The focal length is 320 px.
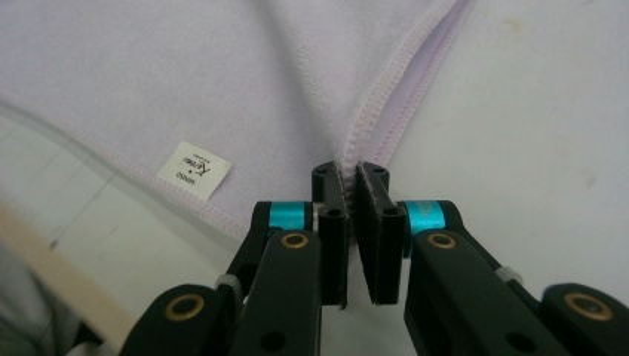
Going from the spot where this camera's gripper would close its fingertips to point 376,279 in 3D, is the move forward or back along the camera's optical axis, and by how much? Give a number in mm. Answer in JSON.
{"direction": "back", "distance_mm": 35}

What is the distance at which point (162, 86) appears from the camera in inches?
6.66

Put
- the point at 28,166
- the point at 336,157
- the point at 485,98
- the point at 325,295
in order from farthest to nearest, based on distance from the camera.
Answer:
the point at 28,166, the point at 485,98, the point at 336,157, the point at 325,295

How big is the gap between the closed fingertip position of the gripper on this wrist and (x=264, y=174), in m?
0.038

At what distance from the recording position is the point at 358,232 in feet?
0.316

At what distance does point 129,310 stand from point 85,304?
19 millimetres

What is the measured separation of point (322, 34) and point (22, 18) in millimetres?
219

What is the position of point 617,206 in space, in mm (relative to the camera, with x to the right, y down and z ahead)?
(102, 9, 107)

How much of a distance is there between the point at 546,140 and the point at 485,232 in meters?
0.047

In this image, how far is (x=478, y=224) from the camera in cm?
11.1

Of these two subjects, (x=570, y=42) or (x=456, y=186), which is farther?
(x=570, y=42)

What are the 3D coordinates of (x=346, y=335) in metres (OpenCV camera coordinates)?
(0.010, 0.050, 0.101)

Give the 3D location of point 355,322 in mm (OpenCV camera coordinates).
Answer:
(13, 46, 103)

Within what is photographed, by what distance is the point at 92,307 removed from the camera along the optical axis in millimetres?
119

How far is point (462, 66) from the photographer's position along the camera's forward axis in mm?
145

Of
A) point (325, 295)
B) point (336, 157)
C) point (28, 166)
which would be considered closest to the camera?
point (325, 295)

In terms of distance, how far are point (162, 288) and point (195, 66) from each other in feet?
0.380

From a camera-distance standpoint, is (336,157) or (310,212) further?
(336,157)

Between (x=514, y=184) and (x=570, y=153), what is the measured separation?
0.025 m

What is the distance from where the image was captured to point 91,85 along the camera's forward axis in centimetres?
17.9

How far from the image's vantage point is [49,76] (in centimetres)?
18.9

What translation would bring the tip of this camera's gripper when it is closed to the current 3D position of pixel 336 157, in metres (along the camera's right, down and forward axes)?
(-0.001, -0.016, 0.003)

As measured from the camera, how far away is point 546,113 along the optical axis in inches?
5.02

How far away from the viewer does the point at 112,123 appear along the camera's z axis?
16.2 centimetres

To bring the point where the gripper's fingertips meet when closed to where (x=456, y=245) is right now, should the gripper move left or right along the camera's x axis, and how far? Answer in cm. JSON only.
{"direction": "right", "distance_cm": 2.1}

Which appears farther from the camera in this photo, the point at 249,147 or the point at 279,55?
the point at 279,55

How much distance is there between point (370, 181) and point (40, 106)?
19.3cm
